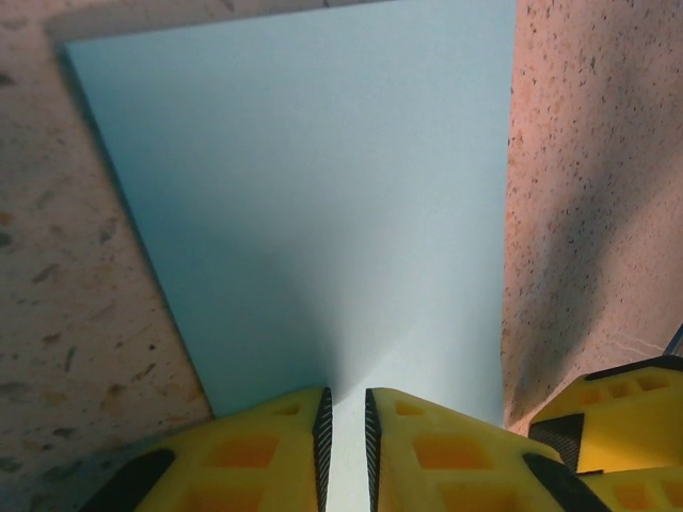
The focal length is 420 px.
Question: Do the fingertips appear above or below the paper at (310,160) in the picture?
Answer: Below

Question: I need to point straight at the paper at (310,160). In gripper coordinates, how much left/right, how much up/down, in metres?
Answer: Left 0.007 meters and up 0.054 meters

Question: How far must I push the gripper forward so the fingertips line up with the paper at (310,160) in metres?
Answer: 0.007 meters

